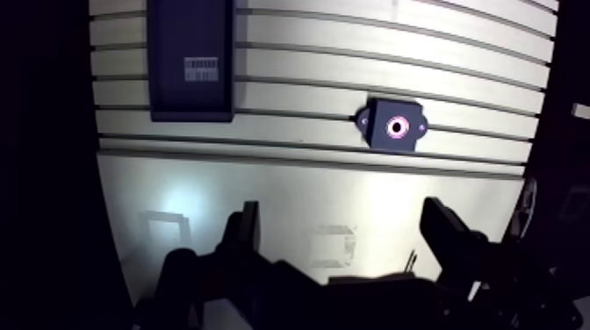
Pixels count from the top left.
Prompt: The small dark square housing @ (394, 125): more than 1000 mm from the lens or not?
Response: No

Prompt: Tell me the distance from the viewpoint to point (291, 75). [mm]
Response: 477 mm

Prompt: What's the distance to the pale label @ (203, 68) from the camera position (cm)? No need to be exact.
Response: 47 cm

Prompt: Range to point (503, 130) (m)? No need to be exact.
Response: 0.51 m

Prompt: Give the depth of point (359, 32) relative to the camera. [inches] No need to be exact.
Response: 18 in

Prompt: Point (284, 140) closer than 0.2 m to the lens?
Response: No

